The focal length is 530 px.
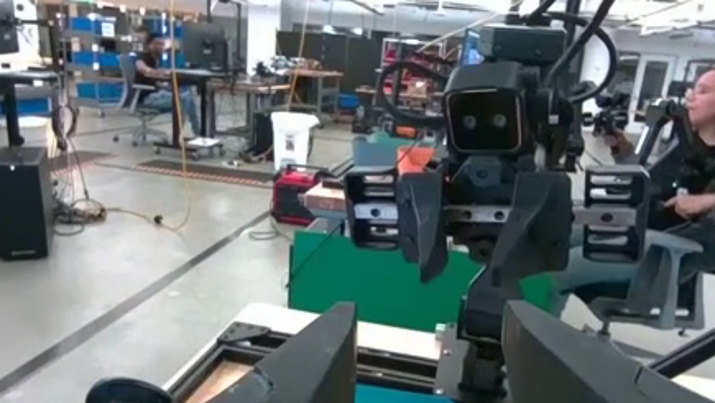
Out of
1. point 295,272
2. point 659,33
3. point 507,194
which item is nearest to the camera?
point 507,194

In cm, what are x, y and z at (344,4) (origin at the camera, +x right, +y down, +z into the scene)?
(-11.9, -191.6, 532.4)

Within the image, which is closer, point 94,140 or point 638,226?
point 638,226

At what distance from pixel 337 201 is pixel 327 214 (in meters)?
0.061

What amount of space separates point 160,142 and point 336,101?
212.8 cm

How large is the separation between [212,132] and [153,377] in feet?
13.122

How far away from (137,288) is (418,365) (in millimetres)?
2639

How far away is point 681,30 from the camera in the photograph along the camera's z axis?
185.36 inches

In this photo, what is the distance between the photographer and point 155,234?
3.900 metres

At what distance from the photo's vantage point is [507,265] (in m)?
0.255

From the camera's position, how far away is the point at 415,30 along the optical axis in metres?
5.237

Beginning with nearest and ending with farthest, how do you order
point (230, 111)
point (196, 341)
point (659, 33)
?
point (196, 341)
point (659, 33)
point (230, 111)

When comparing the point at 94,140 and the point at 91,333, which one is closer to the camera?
the point at 91,333

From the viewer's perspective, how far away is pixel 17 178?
10.452ft

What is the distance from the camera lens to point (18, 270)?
313.3cm

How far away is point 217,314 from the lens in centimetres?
277.7

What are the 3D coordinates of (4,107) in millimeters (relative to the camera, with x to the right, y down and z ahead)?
(-2409, -634, 3789)

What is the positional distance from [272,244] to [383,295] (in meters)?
2.244

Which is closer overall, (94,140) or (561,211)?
(561,211)

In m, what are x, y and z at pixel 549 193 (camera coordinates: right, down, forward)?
(0.105, -0.004, 0.286)

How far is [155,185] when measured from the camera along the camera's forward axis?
16.843 ft

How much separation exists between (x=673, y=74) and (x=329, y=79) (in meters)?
3.274

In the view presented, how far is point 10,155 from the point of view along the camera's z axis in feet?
10.953
